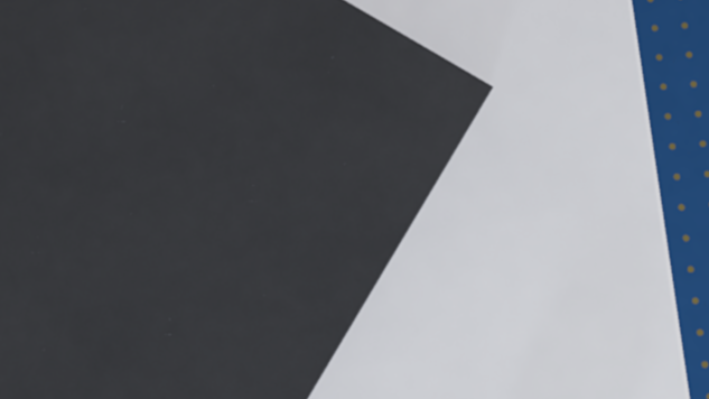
<question>Depth reading at the spot at pixel <49, 114>, in m?</question>
<answer>About 0.439 m from the camera.</answer>
<question>Depth to the spot at pixel <416, 154>, please. (Unit: m)</question>
<answer>Looks like 0.443 m.</answer>
<question>How far off is the spot at pixel <54, 246> from whoever took this picture, in m?</question>
<answer>0.431 m, roughly.</answer>
<question>How long would a straight line from the spot at pixel <643, 204> to the spot at pixel <206, 269> be, in m?</question>
<answer>Roughly 0.159 m.</answer>
<question>Find the real distance, not the image one, between the spot at pixel <54, 246> and the spot at pixel <416, 154>. (Unit: m)</question>
<answer>About 0.127 m, straight-line.</answer>
